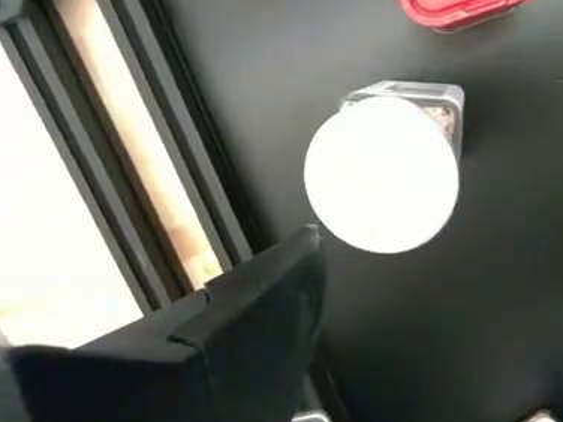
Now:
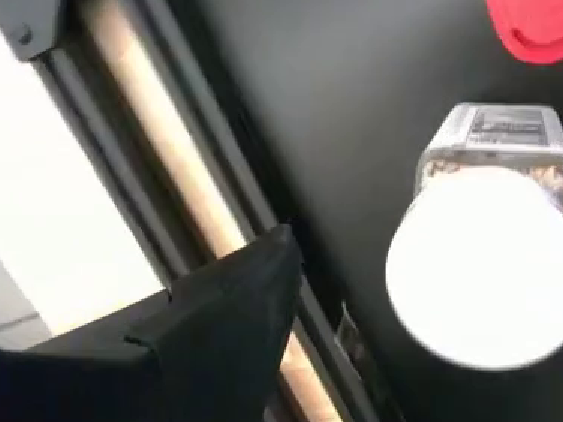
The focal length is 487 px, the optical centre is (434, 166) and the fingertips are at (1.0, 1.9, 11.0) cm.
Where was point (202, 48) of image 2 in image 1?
[162, 27]
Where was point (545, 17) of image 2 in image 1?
out of view
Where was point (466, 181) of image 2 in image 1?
[371, 107]
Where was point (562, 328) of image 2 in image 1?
[435, 218]
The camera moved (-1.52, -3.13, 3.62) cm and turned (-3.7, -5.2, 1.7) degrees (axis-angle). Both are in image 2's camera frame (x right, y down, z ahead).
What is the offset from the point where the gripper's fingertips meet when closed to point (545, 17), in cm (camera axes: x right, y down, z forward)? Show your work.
In image 1: out of view, so can't triangulate
Depth: about 11.9 cm
Right of the camera = (x - centre x) * depth / focal length = (545 - 434) * 11.9 / 487 = 2.7 cm
Down from the camera = (y - centre y) * depth / focal length = (17 - 166) * 11.9 / 487 = -3.6 cm
From the fingertips = (right, down, depth) - fingertips = (2.7, -3.6, 11.9) - (1.0, 1.9, 11.0) = (1.7, -5.5, 0.9) cm
Is that point where the fingertips would close? no
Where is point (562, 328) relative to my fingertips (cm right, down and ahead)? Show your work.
In image 1: (435, 218)
Lens distortion: small
Without the rotation = (435, 218) rotated by (3.7, 5.2, -1.7) degrees = (480, 186)
Shift in y = 186 - 328 = -142 px
Pixels from centre = 186 - 166 = 20 px
Depth = (focal length * move down - pixels from centre * move ahead) / shift = (487 * (-3.13) - 20 * 3.62) / (-142) = (-1524.31 - 72.4) / (-142) = -1596.71 / (-142) = 11.2 cm
Right of the camera = (x - centre x) * depth / focal length = (562 - 434) * 11.2 / 487 = 2.9 cm
Down from the camera = (y - centre y) * depth / focal length = (328 - 166) * 11.2 / 487 = 3.7 cm
From the fingertips = (right, down, depth) - fingertips = (2.9, 3.7, 11.2) - (1.0, 1.9, 11.0) = (1.9, 1.8, 0.2) cm
Is that point where the fingertips would close? no
